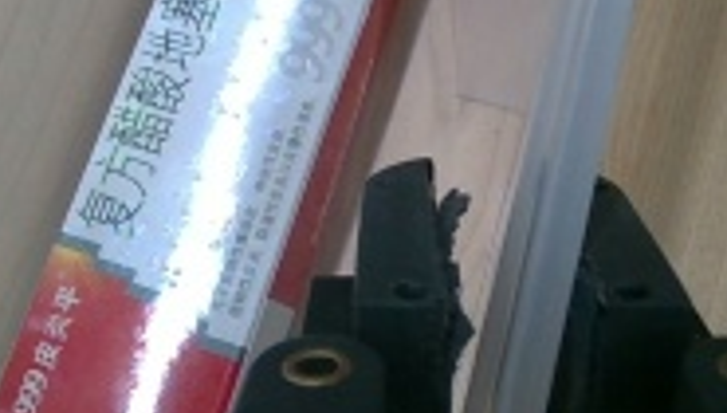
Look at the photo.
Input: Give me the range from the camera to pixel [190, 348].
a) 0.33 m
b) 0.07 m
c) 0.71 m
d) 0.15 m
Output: d)
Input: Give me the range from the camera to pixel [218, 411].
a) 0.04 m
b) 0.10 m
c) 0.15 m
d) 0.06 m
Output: c)
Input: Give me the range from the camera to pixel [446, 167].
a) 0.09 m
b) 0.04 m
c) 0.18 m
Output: c)
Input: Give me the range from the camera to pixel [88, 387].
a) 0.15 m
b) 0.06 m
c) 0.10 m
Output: a)
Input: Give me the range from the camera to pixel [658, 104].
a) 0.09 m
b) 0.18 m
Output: b)
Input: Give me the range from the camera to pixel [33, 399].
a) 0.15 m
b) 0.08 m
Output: a)
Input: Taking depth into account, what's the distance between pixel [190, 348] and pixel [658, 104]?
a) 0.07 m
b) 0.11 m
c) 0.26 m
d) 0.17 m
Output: b)
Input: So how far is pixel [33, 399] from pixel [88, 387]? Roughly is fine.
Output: 0.01 m.
